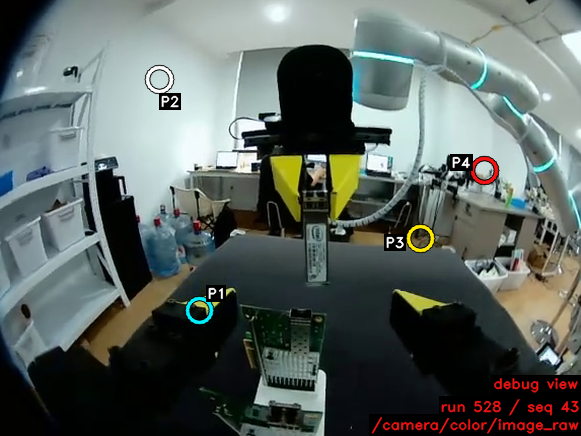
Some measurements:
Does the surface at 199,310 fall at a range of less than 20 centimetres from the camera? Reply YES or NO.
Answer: YES
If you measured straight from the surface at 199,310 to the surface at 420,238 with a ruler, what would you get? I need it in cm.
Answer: roughly 280 centimetres
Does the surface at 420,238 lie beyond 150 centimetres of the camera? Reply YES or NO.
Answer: YES
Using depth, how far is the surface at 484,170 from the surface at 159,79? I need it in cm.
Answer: roughly 437 centimetres
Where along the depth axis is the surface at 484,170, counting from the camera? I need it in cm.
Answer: roughly 212 centimetres
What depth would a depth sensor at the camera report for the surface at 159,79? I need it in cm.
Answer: roughly 159 centimetres
